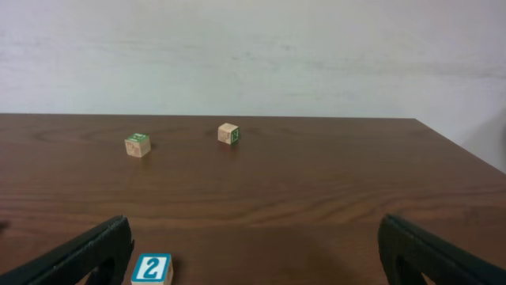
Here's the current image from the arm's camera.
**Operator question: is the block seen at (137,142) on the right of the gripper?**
No

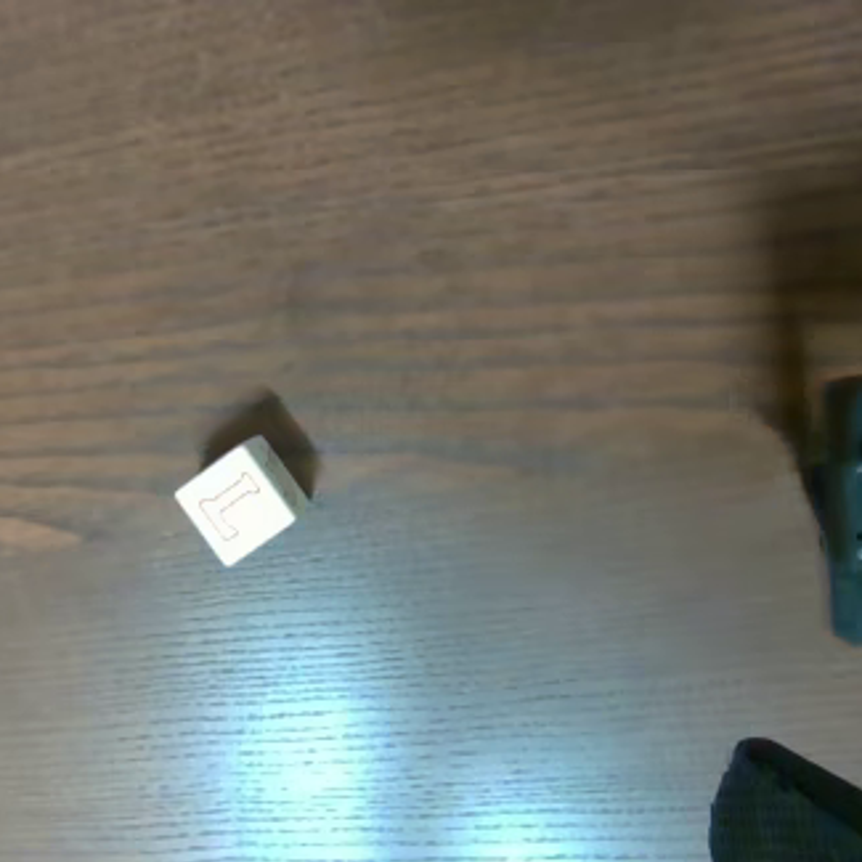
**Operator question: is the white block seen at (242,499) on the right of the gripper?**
No

